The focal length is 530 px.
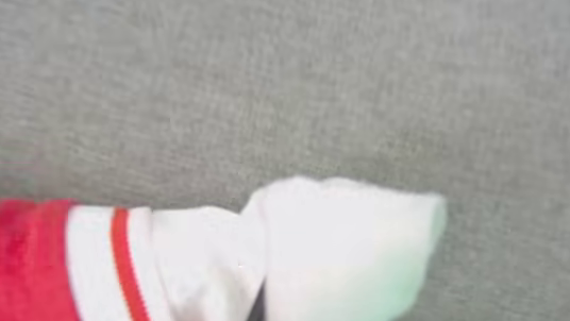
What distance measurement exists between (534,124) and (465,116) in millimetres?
23

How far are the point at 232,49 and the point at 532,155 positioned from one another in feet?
0.332

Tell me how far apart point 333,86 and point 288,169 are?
1.21 inches

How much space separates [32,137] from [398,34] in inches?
4.68

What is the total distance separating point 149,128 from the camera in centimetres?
16.2

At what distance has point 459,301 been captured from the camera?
150 mm

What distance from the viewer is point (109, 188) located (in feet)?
0.511

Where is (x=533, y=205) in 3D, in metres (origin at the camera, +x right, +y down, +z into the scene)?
(0.078, 0.014, 0.159)

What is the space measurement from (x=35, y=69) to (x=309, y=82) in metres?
0.085

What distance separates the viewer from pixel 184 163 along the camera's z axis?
0.159 metres

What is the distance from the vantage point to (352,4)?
6.98 inches

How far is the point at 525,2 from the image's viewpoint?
0.181m

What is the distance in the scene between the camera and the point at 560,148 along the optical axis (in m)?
0.165

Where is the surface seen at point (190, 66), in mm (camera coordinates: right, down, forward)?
(-29, -29, 168)

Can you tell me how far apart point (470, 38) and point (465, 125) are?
0.101ft

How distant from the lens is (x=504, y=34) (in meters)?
0.177

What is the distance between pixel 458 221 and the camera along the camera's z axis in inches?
6.16

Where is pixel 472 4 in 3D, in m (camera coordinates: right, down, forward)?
(0.063, -0.052, 0.180)
